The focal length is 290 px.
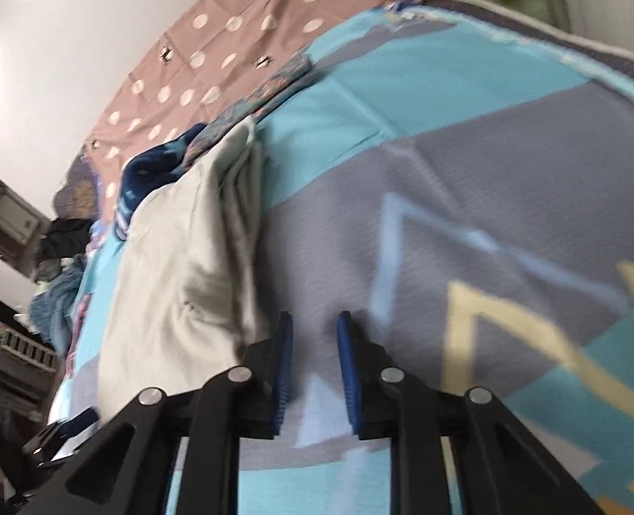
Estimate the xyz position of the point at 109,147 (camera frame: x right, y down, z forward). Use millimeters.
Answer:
(-986, -513, 1049)

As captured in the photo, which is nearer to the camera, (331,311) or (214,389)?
(214,389)

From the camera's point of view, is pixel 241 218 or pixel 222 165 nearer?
pixel 241 218

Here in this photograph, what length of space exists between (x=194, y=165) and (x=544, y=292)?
14.06 inches

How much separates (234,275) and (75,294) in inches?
45.32

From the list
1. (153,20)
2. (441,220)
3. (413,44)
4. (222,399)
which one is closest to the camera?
(222,399)

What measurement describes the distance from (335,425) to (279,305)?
73 mm

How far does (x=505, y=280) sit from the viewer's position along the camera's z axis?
0.102 metres

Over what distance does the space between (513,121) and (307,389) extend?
0.210m

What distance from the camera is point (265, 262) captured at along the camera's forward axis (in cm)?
18.1

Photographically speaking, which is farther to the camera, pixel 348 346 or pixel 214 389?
pixel 348 346

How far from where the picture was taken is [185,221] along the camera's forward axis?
26.9cm

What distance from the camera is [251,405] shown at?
0.239 feet

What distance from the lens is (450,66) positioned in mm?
228

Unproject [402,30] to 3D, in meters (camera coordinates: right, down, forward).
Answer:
(0.139, -0.357, 0.343)

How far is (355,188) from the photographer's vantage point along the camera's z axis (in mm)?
172

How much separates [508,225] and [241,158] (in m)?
0.216

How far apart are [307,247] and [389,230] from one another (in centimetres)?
4.9

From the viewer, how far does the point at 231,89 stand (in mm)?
756

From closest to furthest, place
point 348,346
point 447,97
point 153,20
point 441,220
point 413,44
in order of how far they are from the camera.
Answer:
point 348,346, point 441,220, point 447,97, point 413,44, point 153,20

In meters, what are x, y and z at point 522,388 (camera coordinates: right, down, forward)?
(0.072, 0.047, 0.076)

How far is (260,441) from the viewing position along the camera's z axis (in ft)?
0.389

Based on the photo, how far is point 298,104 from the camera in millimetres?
298
